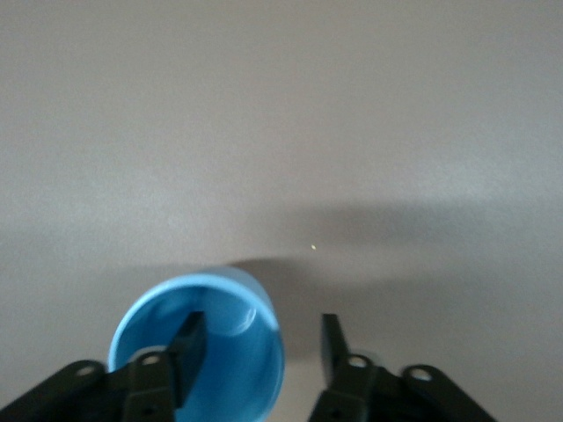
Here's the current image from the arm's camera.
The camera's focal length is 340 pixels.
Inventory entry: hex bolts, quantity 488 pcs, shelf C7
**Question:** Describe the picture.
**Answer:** A blue cup lies on its side on a plain grey surface, with two black gripper fingers at the bottom edge.

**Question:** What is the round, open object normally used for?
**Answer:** Holding drinks

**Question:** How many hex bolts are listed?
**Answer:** The entry lists 488 pcs of hex bolts.

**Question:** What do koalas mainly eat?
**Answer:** Eucalyptus leaves

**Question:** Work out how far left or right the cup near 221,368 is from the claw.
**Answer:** Approximately 0.030 metres left.

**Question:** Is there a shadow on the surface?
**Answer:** Yes, there are soft shadows on the surface.

